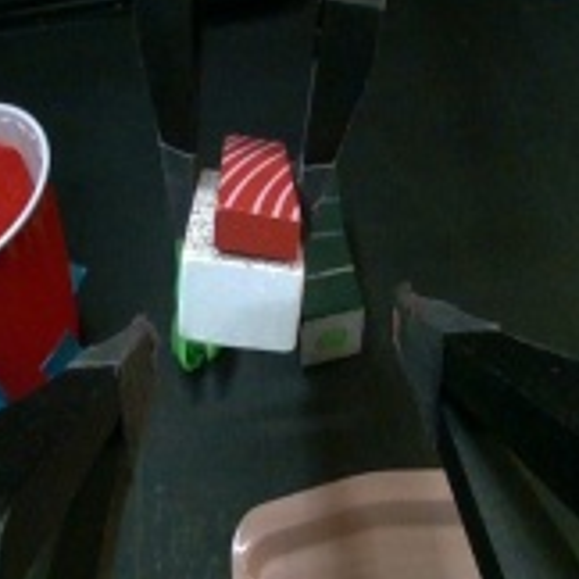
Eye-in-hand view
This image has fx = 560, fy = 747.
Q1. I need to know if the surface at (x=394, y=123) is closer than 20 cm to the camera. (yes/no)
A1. No.

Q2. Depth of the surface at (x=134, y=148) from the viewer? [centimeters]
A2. 45.9 cm.

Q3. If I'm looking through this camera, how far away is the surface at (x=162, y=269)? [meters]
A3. 0.398 m.

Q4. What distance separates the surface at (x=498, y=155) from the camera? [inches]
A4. 17.2 in.

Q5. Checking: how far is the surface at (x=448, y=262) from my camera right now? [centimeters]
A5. 39.1 cm.

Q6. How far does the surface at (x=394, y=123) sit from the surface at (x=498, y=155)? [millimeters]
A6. 83 mm.

